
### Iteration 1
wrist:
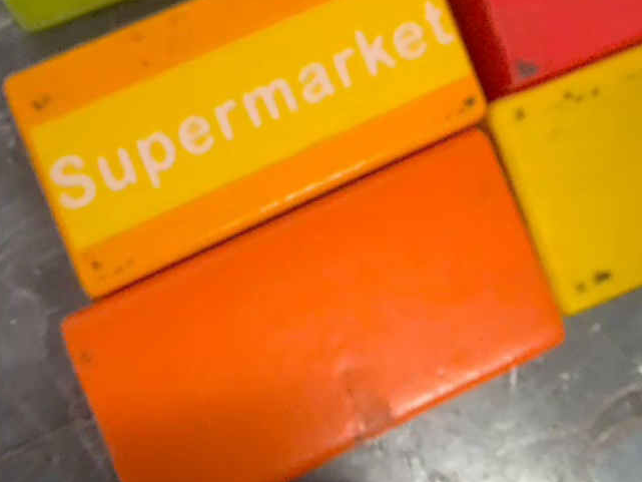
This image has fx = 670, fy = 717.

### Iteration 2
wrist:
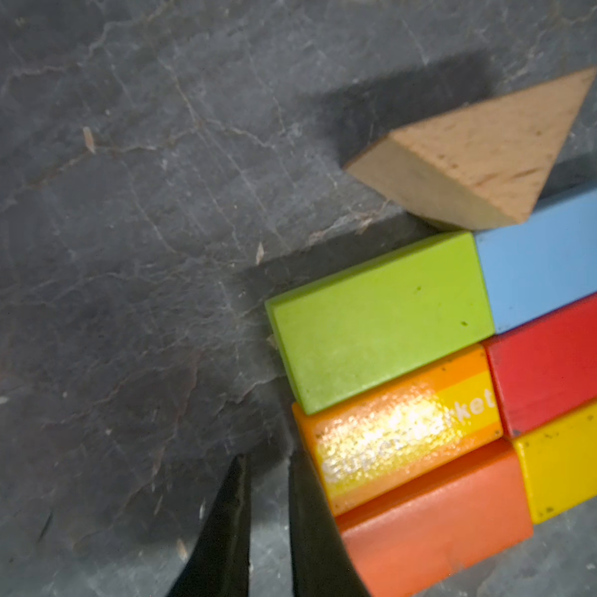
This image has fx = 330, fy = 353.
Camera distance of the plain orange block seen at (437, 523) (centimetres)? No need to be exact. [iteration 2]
10 cm
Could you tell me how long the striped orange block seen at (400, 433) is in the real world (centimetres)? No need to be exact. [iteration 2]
6 cm
